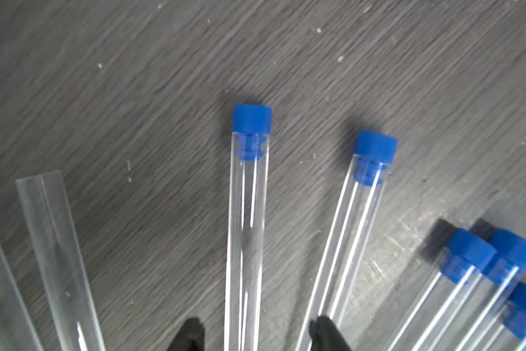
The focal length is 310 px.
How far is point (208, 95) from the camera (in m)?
0.129
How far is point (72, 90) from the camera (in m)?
0.127
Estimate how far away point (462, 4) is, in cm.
12.9
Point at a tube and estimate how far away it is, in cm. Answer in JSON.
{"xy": [40, 193], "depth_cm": 13.1}
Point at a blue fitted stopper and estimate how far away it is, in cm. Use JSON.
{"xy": [468, 251], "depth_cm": 12.7}
